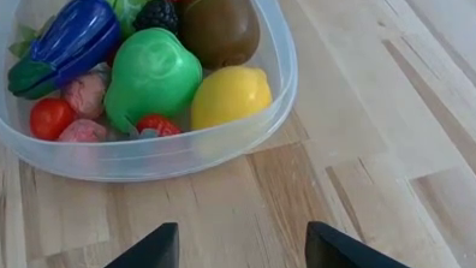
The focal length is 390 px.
If the camera were level and pointing due north, would the tupperware be toward the east or west?
West.
Which half of the picture (right or left) would you mask so that the tupperware stays visible?
Right.
Starting a slow downward pan at the top of the picture, which would a viewer see before the other: the produce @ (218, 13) or the tupperware?
The produce.
